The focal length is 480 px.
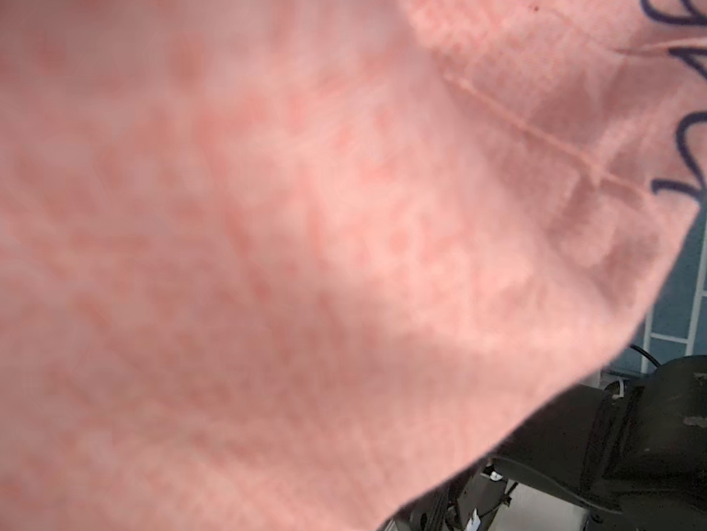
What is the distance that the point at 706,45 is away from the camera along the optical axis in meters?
0.105

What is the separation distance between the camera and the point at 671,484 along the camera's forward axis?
0.208 m

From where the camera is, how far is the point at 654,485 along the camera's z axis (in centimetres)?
21.2

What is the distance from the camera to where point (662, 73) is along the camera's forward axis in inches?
3.89

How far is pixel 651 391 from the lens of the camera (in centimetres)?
23.8
